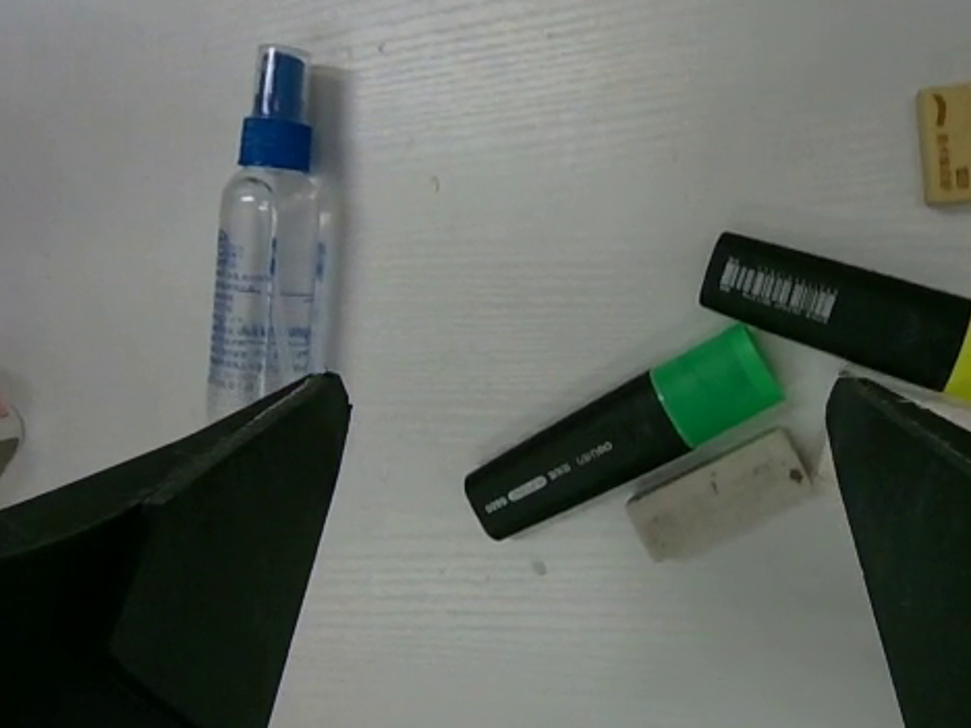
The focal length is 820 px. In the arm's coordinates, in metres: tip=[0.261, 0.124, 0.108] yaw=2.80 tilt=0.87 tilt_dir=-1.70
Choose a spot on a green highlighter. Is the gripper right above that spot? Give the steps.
Green highlighter: pixel (621, 432)
Spot straight below the gripper: (673, 342)
Error right in the picture ≈ -0.013 m
Error up in the picture ≈ -0.026 m
Picture right, in the arm's axes = (cos(yaw), sin(yaw)) = (cos(2.80), sin(2.80)) = (-0.942, 0.335)
Picture up, in the arm's axes = (-sin(yaw), cos(yaw)) = (-0.335, -0.942)
Move = error right × picture right + error up × picture up = -0.013 × (-0.942, 0.335) + (-0.026) × (-0.335, -0.942) = (0.021, 0.020) m
Target = tip + move = (0.261, 0.124) + (0.021, 0.020) = (0.282, 0.144) m
Length of the move = √(0.021² + 0.020²) = 0.029 m
Lined up (within 0.02 m)? 0.029 ≥ 0.02, so no
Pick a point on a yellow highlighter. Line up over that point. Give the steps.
Yellow highlighter: pixel (893, 322)
Spot straight below the gripper: (673, 342)
Error right in the picture ≈ 0.063 m
Error up in the picture ≈ 0.008 m
Picture right, in the arm's axes = (cos(yaw), sin(yaw)) = (cos(2.80), sin(2.80)) = (-0.942, 0.335)
Picture up, in the arm's axes = (-sin(yaw), cos(yaw)) = (-0.335, -0.942)
Move = error right × picture right + error up × picture up = 0.063 × (-0.942, 0.335) + 0.008 × (-0.335, -0.942) = (-0.062, 0.014) m
Target = tip + move = (0.261, 0.124) + (-0.062, 0.014) = (0.199, 0.138) m
Length of the move = √((-0.062)² + 0.014²) = 0.064 m
Lined up already (within 0.02 m)? 0.064 ≥ 0.02, so no
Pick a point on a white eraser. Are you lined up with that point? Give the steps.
White eraser: pixel (720, 492)
Spot straight below the gripper: (673, 342)
Error right in the picture ≈ 0.015 m
Error up in the picture ≈ -0.043 m
Picture right, in the arm's axes = (cos(yaw), sin(yaw)) = (cos(2.80), sin(2.80)) = (-0.942, 0.335)
Picture up, in the arm's axes = (-sin(yaw), cos(yaw)) = (-0.335, -0.942)
Move = error right × picture right + error up × picture up = 0.015 × (-0.942, 0.335) + (-0.043) × (-0.335, -0.942) = (0.000, 0.046) m
Target = tip + move = (0.261, 0.124) + (0.000, 0.046) = (0.261, 0.170) m
Length of the move = √(0.000² + 0.046²) = 0.046 m
Lined up (within 0.02 m)? 0.046 ≥ 0.02, so no
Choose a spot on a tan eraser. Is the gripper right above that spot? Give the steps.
Tan eraser: pixel (963, 142)
Spot straight below the gripper: (673, 342)
Error right in the picture ≈ 0.082 m
Error up in the picture ≈ 0.057 m
Picture right, in the arm's axes = (cos(yaw), sin(yaw)) = (cos(2.80), sin(2.80)) = (-0.942, 0.335)
Picture up, in the arm's axes = (-sin(yaw), cos(yaw)) = (-0.335, -0.942)
Move = error right × picture right + error up × picture up = 0.082 × (-0.942, 0.335) + 0.057 × (-0.335, -0.942) = (-0.096, -0.026) m
Target = tip + move = (0.261, 0.124) + (-0.096, -0.026) = (0.165, 0.098) m
Length of the move = √((-0.096)² + (-0.026)²) = 0.099 m
Lined up (within 0.02 m)? 0.099 ≥ 0.02, so no
